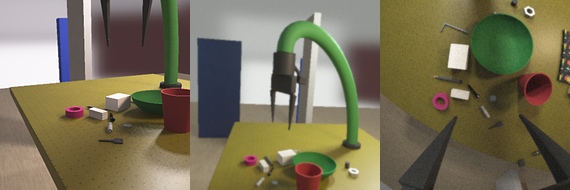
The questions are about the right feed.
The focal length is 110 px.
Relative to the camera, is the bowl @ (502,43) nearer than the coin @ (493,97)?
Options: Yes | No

Yes

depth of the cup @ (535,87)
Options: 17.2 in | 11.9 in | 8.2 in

11.9 in

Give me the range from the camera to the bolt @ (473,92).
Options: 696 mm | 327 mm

327 mm

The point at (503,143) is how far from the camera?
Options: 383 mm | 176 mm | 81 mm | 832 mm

383 mm

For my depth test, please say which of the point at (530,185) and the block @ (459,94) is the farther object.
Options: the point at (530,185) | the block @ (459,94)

the point at (530,185)

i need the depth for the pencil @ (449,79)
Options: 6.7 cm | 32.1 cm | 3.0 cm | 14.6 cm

32.1 cm

